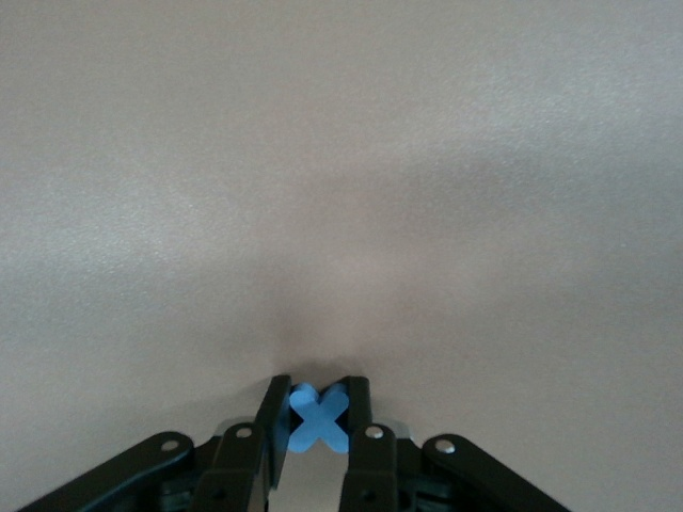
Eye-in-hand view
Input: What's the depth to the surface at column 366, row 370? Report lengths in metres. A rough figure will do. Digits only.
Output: 0.16
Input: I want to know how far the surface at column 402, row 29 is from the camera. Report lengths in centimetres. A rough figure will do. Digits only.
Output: 14
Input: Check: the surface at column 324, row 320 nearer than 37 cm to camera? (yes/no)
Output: yes
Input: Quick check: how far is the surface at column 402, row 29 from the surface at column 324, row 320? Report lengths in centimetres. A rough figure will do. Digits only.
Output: 11
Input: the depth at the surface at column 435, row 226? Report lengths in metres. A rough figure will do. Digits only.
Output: 0.15
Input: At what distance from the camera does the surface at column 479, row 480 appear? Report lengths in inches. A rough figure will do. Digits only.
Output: 4
